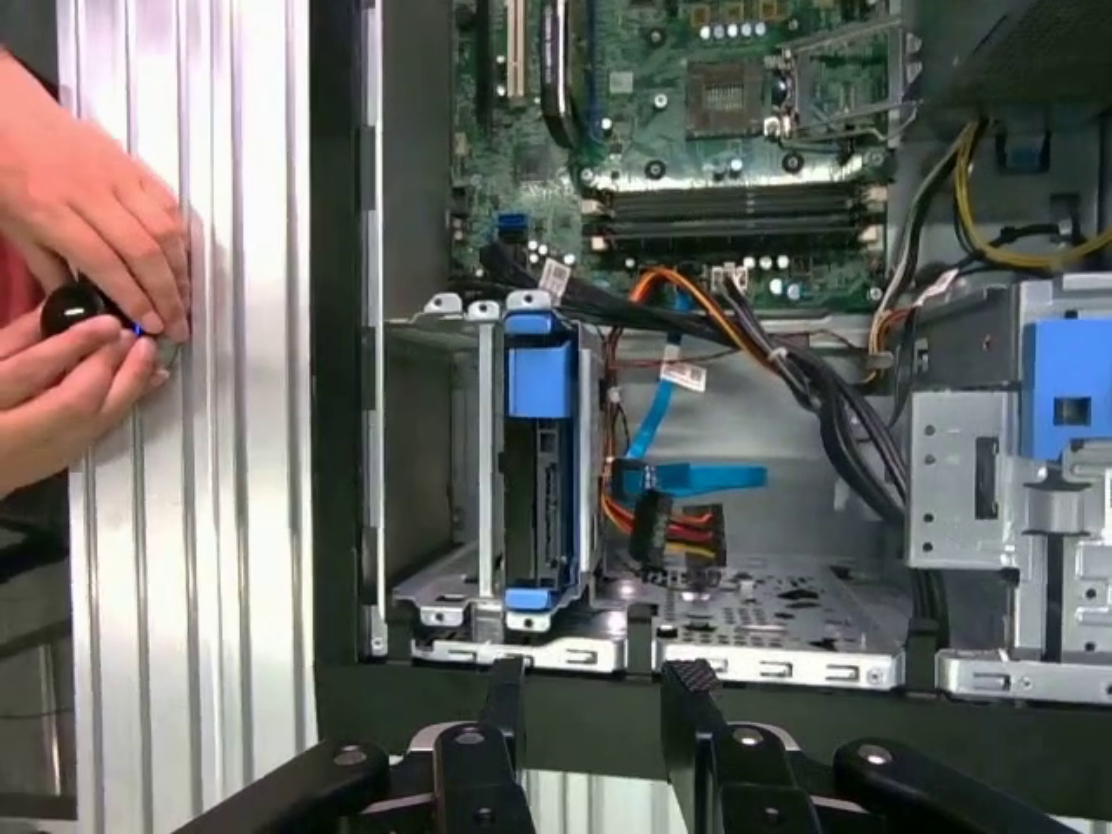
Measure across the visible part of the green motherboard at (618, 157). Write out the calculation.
True size ≈ 24.6 cm
Edge pixels: (454, 157), (890, 157)
Size in the image = 890 − 454 = 436 px
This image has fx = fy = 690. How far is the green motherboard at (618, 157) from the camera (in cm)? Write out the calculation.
Distance from the camera = focal length × true size / size in the image = 690 × 24.6 / 436 = 38.9 cm
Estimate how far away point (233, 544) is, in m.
0.466
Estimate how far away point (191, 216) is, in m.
0.465
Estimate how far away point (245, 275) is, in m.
0.460
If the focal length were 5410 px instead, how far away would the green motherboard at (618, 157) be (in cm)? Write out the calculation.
Distance from the camera = focal length × true size / size in the image = 5410 × 24.6 / 436 = 305.2 cm
